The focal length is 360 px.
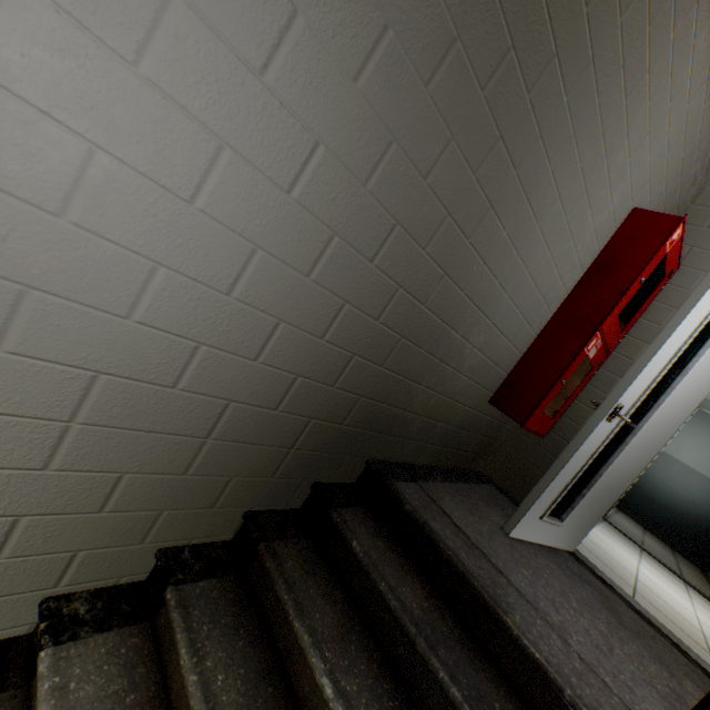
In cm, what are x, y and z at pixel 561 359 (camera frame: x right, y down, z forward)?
(136, 3, 234)

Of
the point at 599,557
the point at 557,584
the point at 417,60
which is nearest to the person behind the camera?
the point at 417,60

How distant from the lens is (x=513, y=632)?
1355mm

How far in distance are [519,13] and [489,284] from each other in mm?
1007

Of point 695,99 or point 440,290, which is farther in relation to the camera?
point 695,99

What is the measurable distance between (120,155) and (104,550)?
4.17 feet

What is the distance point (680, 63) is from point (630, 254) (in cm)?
96

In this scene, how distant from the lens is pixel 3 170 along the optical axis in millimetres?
663

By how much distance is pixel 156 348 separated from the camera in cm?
100

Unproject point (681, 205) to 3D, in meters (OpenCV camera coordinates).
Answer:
(2.62, -1.19, 2.84)

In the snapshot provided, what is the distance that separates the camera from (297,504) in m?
1.80

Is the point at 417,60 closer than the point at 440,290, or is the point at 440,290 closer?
the point at 417,60

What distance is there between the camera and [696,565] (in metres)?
7.02

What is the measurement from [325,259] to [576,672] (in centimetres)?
178

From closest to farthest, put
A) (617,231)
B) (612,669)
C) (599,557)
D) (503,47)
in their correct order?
(503,47), (612,669), (617,231), (599,557)

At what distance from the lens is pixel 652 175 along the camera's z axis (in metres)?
2.27

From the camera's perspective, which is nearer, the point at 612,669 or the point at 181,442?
the point at 181,442

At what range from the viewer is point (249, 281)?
1052mm

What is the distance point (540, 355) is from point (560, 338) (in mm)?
163

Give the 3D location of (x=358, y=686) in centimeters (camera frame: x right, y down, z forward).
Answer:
(1, 110, 118)

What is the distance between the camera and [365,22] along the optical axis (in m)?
0.89

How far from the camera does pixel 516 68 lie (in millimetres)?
1225

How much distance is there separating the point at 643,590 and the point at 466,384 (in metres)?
2.61
